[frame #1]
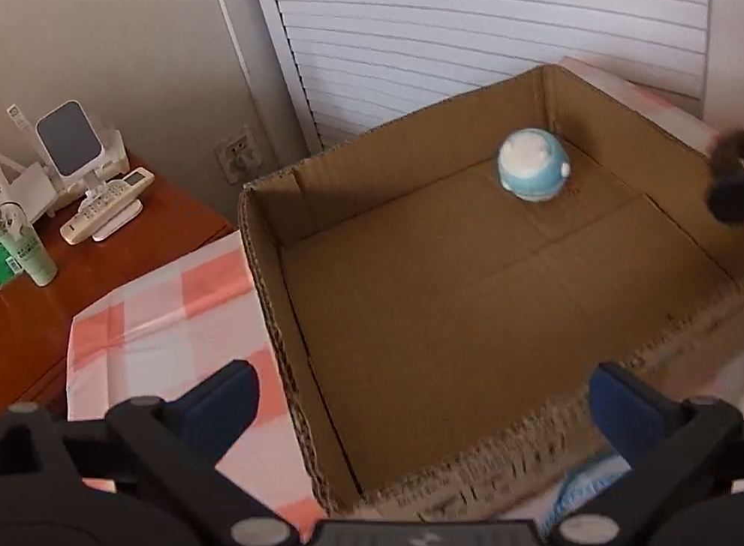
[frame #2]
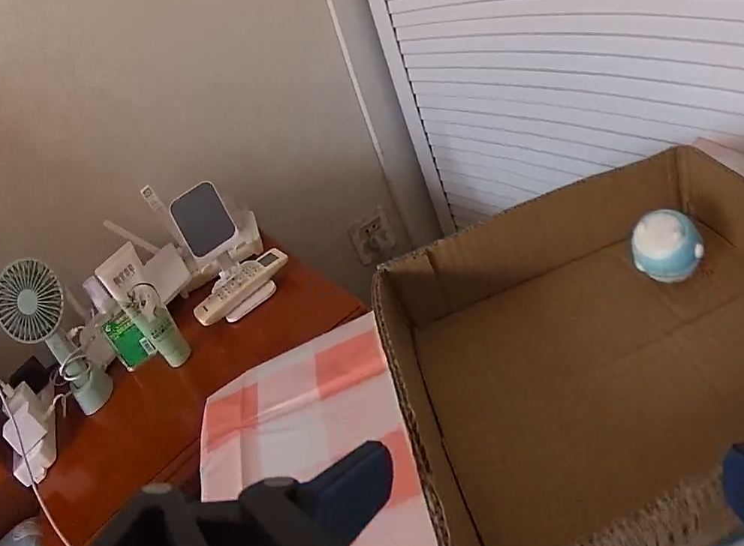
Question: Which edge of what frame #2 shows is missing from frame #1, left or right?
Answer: Left

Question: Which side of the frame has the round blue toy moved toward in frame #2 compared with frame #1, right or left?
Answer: Right

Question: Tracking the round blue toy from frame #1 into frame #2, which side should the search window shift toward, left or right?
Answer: Right

